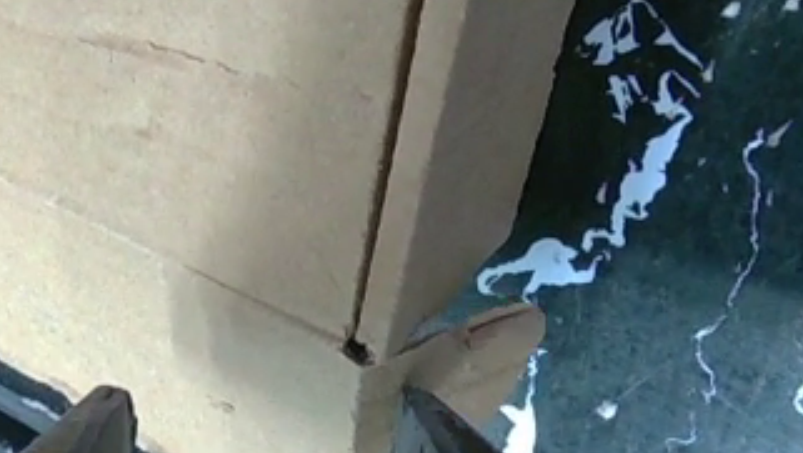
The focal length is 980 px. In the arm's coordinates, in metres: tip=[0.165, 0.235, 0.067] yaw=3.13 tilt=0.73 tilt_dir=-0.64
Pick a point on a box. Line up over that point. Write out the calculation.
Box: pixel (126, 13)
Where the gripper would land: (286, 405)
Offset right in the picture ≈ -0.024 m
Offset up in the picture ≈ 0.059 m
Picture right, in the arm's axes = (cos(yaw), sin(yaw)) = (cos(3.13), sin(3.13)) = (-1.000, 0.012)
Picture up, in the arm's axes = (-sin(yaw), cos(yaw)) = (-0.012, -1.000)
Move = offset right × picture right + offset up × picture up = -0.024 × (-1.000, 0.012) + 0.059 × (-0.012, -1.000) = (0.023, -0.059) m
Target = tip + move = (0.165, 0.235) + (0.023, -0.059) = (0.188, 0.176) m
Length of the move = √(0.023² + (-0.059)²) = 0.063 m
Lined up to begin with (within 0.02 m)? 0.063 ≥ 0.02, so no
